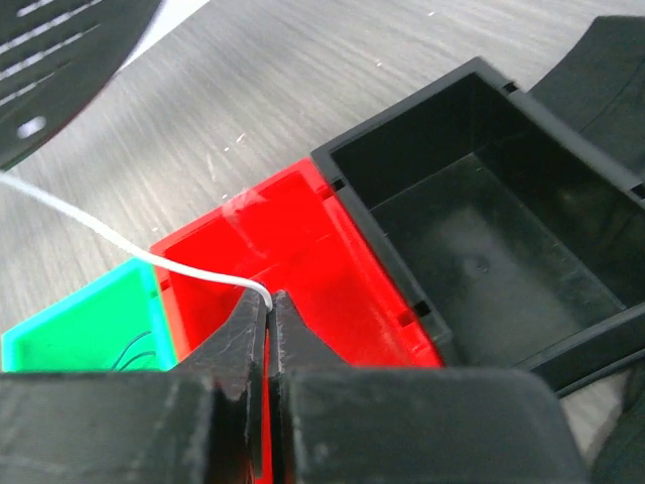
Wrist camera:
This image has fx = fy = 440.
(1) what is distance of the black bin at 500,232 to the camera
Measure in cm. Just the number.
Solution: 30.0
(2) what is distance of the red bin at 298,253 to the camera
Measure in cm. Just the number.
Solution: 33.1
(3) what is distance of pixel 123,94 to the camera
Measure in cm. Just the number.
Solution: 51.1
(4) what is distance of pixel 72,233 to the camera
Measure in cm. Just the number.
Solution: 42.0
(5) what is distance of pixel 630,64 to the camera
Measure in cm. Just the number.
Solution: 31.0
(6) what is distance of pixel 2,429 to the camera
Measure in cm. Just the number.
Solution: 2.9
